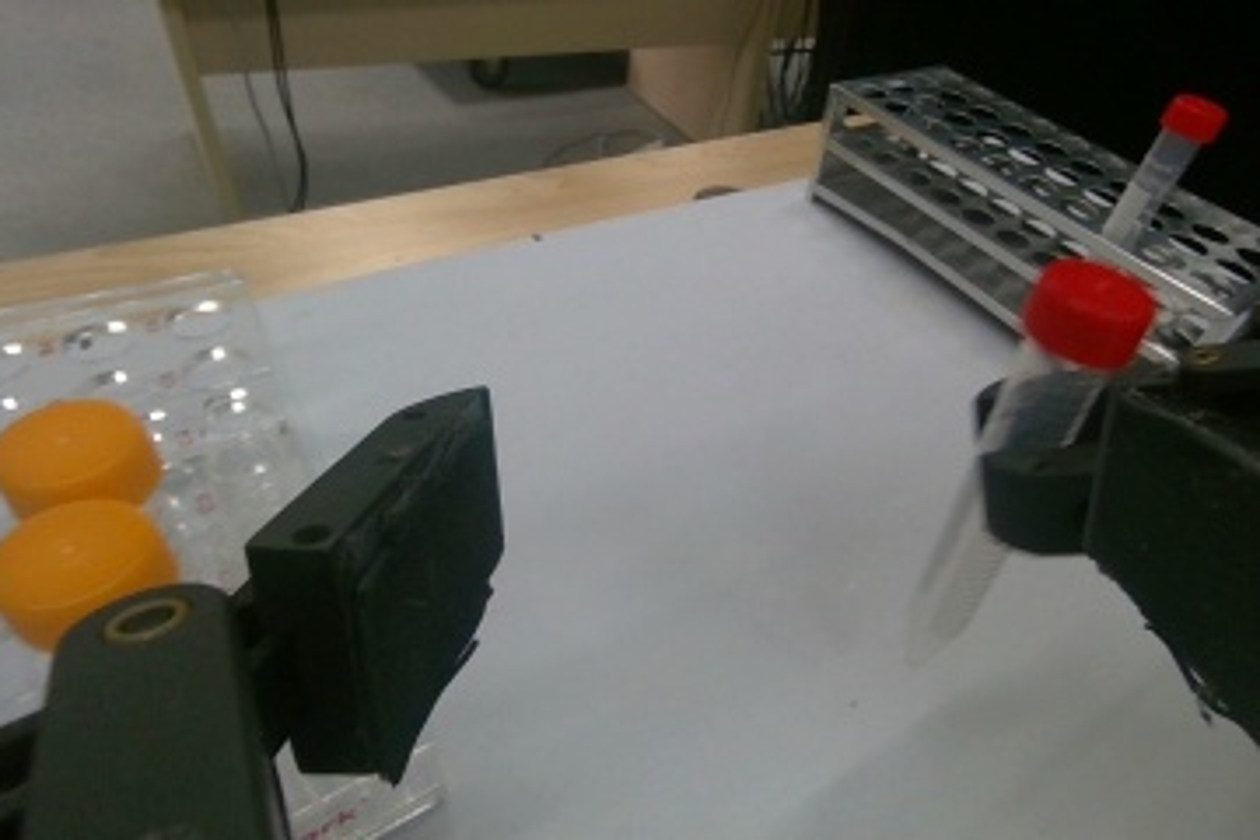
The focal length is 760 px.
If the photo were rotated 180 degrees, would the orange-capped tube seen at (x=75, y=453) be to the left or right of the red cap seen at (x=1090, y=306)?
right
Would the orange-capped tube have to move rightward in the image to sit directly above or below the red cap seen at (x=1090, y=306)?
yes
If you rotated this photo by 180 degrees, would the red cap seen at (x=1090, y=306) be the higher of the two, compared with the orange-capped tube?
no
